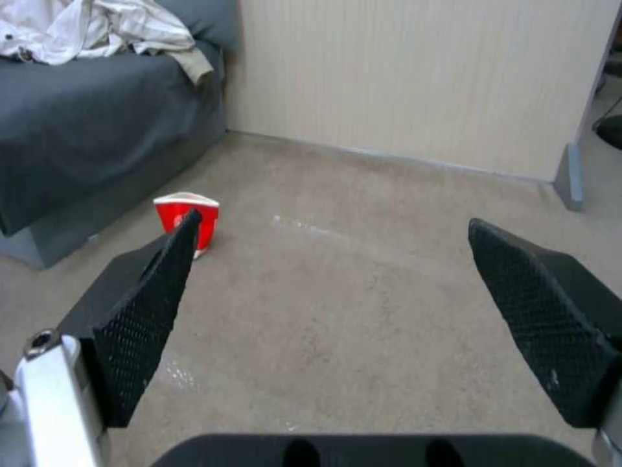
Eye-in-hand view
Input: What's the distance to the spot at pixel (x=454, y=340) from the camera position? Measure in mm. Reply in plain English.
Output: Along the camera's viewing axis, the spot at pixel (x=454, y=340) is 578 mm out.
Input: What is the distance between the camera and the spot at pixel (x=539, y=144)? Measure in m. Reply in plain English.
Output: In this image, the depth of the spot at pixel (x=539, y=144) is roughly 0.971 m.
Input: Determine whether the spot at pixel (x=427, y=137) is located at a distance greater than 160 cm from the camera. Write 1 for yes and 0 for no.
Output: 0
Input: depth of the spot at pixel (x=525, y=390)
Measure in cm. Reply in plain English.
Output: Looking through the camera, the spot at pixel (x=525, y=390) is about 51.0 cm away.
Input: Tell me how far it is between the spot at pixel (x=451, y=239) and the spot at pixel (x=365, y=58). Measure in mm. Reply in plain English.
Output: Straight-line distance, the spot at pixel (x=451, y=239) to the spot at pixel (x=365, y=58): 528 mm.
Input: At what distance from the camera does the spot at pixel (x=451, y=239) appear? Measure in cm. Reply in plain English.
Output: The distance between the lens and the spot at pixel (x=451, y=239) is 79.8 cm.
